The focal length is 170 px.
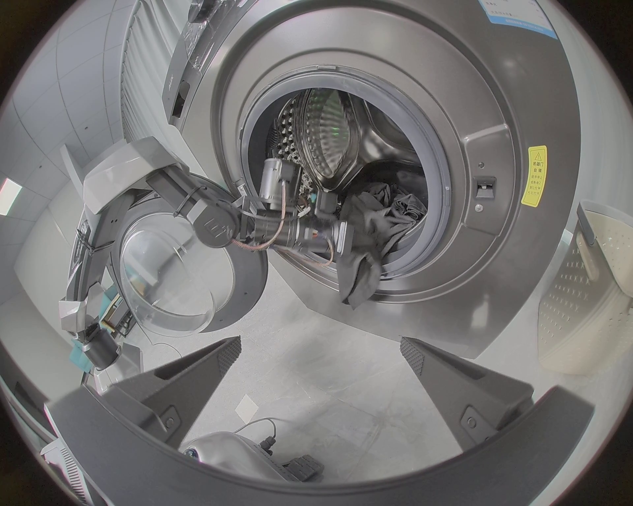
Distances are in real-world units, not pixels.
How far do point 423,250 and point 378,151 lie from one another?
31.1 cm

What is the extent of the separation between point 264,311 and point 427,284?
2.489ft

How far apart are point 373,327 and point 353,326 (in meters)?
0.103

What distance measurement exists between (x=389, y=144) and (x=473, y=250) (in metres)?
0.328

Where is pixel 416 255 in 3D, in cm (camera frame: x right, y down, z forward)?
(13.4, 0.4, 21.2)

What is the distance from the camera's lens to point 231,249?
0.358 metres

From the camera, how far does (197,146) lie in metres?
0.287

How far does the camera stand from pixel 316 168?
1.737 feet

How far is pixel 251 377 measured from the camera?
0.550 meters

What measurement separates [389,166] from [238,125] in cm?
36.7

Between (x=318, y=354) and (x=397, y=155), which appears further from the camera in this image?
(x=318, y=354)

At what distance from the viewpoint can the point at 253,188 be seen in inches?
11.72

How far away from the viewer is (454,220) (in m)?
0.150

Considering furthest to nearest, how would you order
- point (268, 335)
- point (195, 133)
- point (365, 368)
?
1. point (268, 335)
2. point (365, 368)
3. point (195, 133)

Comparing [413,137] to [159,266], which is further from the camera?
[159,266]

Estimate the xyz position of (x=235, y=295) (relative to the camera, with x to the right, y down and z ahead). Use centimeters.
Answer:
(-21.2, 11.4, 41.5)

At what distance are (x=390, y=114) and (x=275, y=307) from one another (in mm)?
827

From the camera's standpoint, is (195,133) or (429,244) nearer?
(429,244)

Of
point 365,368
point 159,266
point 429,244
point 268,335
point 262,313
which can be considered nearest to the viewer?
point 429,244

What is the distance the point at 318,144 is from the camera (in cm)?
46.9

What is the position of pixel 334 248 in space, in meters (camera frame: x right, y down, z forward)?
(0.028, -0.007, 0.265)

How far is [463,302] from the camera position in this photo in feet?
0.684

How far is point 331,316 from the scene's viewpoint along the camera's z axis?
60.2 cm
